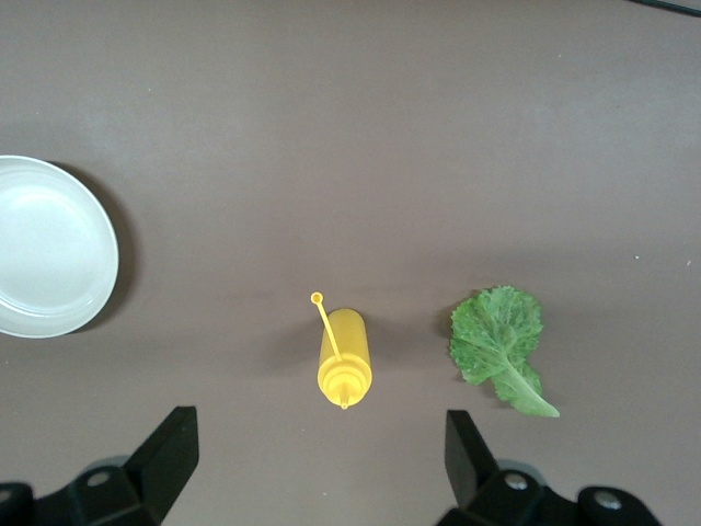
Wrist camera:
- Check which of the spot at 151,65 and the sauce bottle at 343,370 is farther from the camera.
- The spot at 151,65 is deeper.
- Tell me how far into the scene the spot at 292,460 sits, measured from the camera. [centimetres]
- Close to 54.1 cm.
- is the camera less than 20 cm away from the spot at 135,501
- Yes.
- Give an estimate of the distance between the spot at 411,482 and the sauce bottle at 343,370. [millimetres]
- roughly 286 mm
